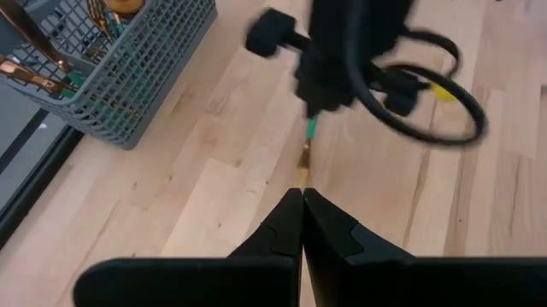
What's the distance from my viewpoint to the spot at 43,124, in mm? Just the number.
431
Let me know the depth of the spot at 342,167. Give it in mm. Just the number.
385
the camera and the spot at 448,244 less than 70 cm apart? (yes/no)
Yes
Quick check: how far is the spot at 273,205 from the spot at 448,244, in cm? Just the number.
22.2
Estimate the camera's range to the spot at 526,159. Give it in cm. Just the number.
37.3
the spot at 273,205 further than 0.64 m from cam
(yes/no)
No
